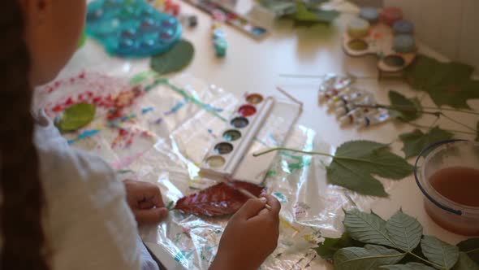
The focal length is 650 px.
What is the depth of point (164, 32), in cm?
119.3
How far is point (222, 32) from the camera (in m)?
1.184
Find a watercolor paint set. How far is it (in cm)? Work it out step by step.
Location: (236, 137)
Edge pixels: (210, 177), (264, 97)
Size in the image = √((264 - 210)² + (177 - 97)²) = 97 px
True size ≈ 14.5 cm
Distance from the camera = focal length · true size / size in the image = 650 · 14.5 / 97 = 97.2 cm
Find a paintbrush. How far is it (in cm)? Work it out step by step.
Location: (247, 193)
Edge pixels: (226, 182), (270, 207)
Size in the image = √((270 - 226)² + (207 - 182)²) = 51 px
True size ≈ 7.0 cm
Distance from the camera = focal length · true size / size in the image = 650 · 7.0 / 51 = 89.2 cm
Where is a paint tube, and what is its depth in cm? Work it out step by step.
Location: (347, 98)
Edge pixels: (327, 105), (369, 93)
Size in the image = √((369 - 327)² + (105 - 93)²) = 44 px
True size ≈ 6.8 cm
Distance from the camera = focal length · true size / size in the image = 650 · 6.8 / 44 = 100.5 cm
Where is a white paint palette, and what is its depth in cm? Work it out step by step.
Location: (247, 141)
Edge pixels: (214, 179), (281, 102)
Size in the image = √((281 - 214)² + (179 - 102)²) = 102 px
True size ≈ 15.2 cm
Distance from the camera = focal length · true size / size in the image = 650 · 15.2 / 102 = 96.9 cm
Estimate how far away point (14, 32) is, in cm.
61.7
